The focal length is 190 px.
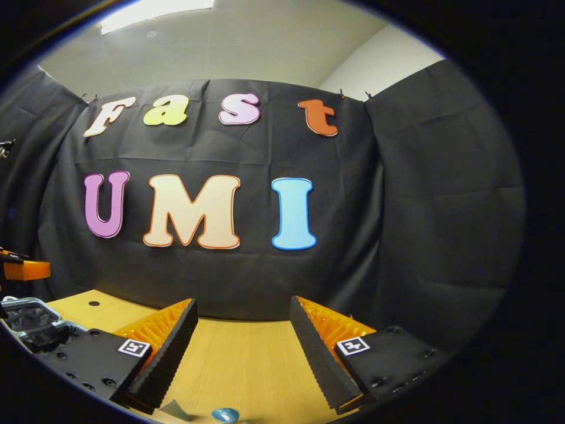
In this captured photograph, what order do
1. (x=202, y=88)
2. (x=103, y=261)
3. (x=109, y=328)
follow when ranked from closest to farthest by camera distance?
(x=109, y=328), (x=103, y=261), (x=202, y=88)

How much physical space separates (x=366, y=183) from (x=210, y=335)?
99.2 cm

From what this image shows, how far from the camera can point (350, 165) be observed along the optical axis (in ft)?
2.837

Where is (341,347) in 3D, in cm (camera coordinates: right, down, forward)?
(3.5, 7.7, 7.0)

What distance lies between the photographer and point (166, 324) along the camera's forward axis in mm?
88

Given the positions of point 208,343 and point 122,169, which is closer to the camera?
point 208,343

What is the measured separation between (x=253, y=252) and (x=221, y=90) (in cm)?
96.0

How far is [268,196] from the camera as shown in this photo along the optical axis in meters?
0.752

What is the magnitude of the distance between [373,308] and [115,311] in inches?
47.97

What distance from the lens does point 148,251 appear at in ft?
1.896

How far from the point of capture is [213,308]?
62.3cm

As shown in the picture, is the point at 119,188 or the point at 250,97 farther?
the point at 250,97

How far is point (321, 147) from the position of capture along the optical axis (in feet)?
2.799

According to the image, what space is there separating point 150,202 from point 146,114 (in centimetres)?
57.4

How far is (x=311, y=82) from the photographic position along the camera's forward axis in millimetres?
2077

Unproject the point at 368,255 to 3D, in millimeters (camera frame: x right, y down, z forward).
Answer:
(439, 234, 857)

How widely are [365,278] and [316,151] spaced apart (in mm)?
735

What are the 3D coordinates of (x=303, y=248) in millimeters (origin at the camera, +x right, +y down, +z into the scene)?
(89, 161, 740)

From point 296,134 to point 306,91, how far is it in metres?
0.420

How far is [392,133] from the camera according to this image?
0.818 meters

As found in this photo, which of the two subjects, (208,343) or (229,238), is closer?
(208,343)

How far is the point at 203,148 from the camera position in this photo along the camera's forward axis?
0.721 metres

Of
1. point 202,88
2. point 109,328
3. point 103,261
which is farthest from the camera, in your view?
point 202,88
